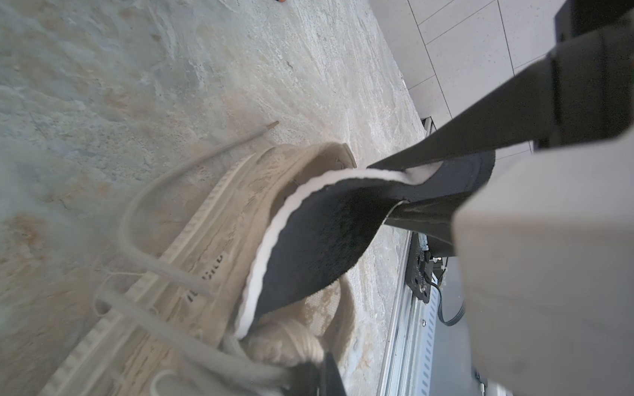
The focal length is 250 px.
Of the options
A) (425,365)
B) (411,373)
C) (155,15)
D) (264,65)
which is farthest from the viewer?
(425,365)

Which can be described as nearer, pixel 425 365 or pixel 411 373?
pixel 411 373

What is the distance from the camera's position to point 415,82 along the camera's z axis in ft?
1.906

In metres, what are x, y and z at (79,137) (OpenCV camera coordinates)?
(-0.121, -0.028, 0.131)

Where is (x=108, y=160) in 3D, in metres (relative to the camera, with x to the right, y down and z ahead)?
(-0.112, -0.018, 0.137)

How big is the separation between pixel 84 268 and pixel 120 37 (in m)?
0.126

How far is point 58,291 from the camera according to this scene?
4.40 inches

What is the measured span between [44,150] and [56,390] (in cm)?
9.9

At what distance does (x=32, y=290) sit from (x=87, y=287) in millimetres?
18

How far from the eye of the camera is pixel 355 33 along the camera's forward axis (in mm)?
399

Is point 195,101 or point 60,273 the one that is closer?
point 60,273

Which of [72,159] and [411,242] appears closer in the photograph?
[72,159]

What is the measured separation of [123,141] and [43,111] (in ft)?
0.104

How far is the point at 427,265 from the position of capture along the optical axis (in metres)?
0.405

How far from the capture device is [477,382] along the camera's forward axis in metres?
0.500

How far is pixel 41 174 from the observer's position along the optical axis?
0.384ft

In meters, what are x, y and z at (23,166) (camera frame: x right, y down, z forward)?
(-0.131, -0.013, 0.114)

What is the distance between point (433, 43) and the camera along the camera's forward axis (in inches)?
20.79

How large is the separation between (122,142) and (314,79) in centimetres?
20.8

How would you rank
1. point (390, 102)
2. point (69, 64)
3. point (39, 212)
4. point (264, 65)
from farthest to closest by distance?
point (390, 102) → point (264, 65) → point (69, 64) → point (39, 212)

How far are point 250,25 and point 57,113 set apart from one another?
167 mm

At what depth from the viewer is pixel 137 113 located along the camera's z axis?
153 mm

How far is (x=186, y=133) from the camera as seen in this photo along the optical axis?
0.172 metres
